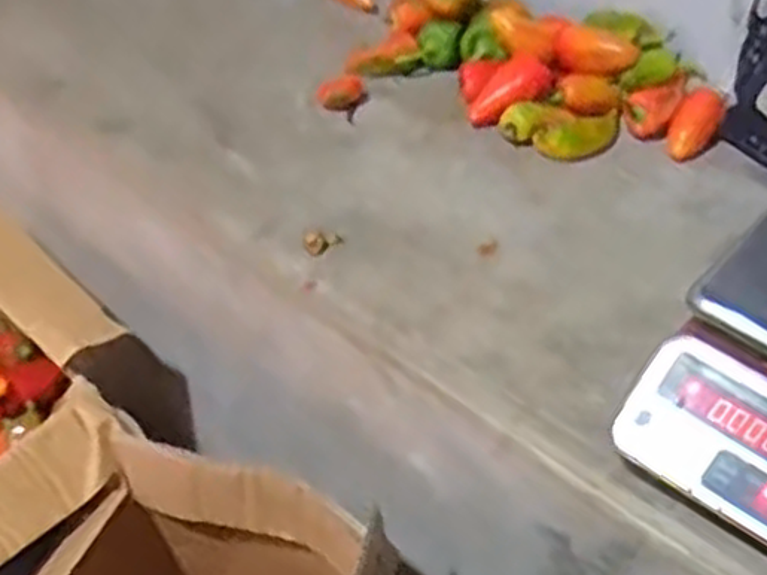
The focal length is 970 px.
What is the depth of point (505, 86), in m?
0.88
